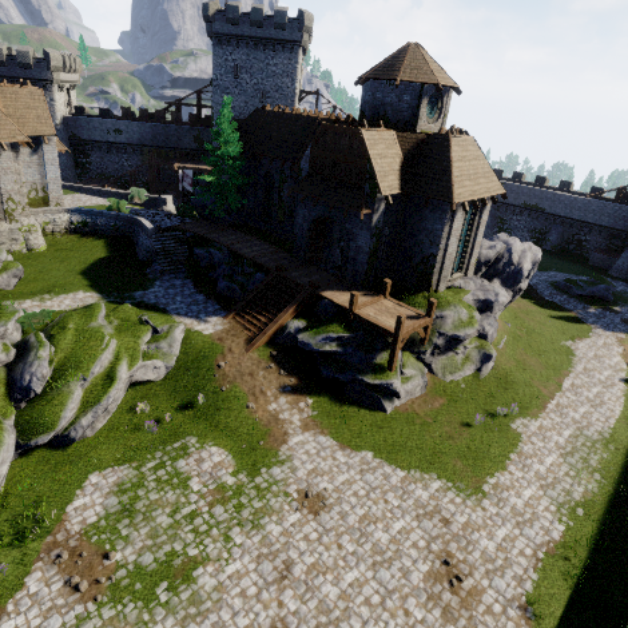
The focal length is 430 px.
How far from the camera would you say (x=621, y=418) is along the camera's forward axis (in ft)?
79.9

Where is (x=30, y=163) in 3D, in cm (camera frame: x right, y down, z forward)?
(-2150, -1141, 3096)

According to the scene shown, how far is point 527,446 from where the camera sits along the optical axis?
21.5m

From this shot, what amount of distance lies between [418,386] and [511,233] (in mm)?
41387

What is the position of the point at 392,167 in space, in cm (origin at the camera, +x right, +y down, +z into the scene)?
(447, -844, 2383)

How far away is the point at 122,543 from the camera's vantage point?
1525 cm

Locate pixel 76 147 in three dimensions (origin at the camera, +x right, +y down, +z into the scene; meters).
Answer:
(-29.37, -20.65, 50.52)

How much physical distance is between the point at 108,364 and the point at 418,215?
18.5 m

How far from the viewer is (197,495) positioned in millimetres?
17160

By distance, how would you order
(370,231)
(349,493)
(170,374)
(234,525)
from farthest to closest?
1. (370,231)
2. (170,374)
3. (349,493)
4. (234,525)

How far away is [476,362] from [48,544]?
71.1ft

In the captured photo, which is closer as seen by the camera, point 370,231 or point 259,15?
point 370,231

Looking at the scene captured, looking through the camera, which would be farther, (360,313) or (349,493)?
(360,313)

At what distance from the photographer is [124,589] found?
46.0ft

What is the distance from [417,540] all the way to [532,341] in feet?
61.8

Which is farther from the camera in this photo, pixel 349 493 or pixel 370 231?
pixel 370 231

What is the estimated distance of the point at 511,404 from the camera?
2422 centimetres

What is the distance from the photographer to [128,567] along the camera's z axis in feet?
47.9

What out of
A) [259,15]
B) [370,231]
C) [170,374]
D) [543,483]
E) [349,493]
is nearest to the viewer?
[349,493]

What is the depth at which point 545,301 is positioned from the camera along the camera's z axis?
37477mm

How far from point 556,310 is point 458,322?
16653mm

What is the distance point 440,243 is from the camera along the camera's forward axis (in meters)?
24.6

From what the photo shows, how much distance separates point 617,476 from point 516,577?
27.8 ft
